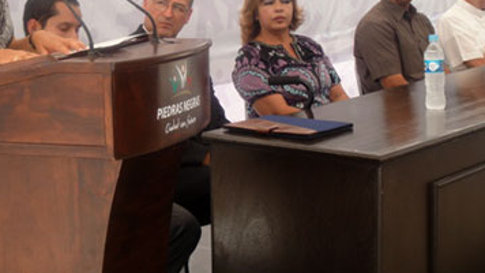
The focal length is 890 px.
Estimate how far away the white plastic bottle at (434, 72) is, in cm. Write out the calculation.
Edges: (433, 33), (435, 110)
Physical size across the view ≈ 24.2 cm
Apparent size = √((435 − 433)² + (110 − 33)²) = 77 px
Depth = focal length × physical size ÷ apparent size = 890 × 24.2 ÷ 77 = 279.7 cm
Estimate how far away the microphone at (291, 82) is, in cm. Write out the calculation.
Edges: (278, 75), (312, 119)
Physical size across the view ≈ 17.5 cm
Apparent size = √((312 − 278)² + (119 − 75)²) = 56 px
Depth = focal length × physical size ÷ apparent size = 890 × 17.5 ÷ 56 = 278.1 cm
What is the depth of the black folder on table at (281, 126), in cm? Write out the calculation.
Edges: (232, 122), (348, 132)
Physical size across the view ≈ 32.0 cm
Apparent size = √((348 − 232)² + (132 − 122)²) = 116 px
Depth = focal length × physical size ÷ apparent size = 890 × 32.0 ÷ 116 = 245.5 cm
